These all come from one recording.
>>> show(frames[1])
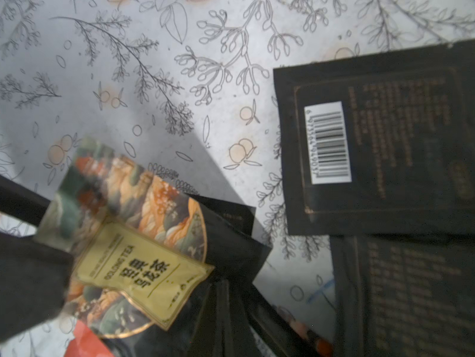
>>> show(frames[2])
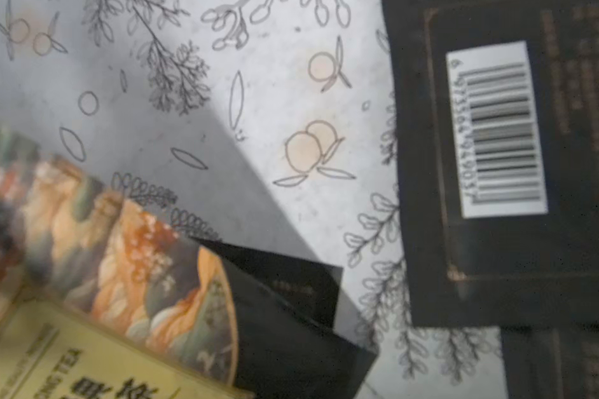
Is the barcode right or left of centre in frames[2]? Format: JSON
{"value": "right"}

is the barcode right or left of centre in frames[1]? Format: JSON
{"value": "right"}

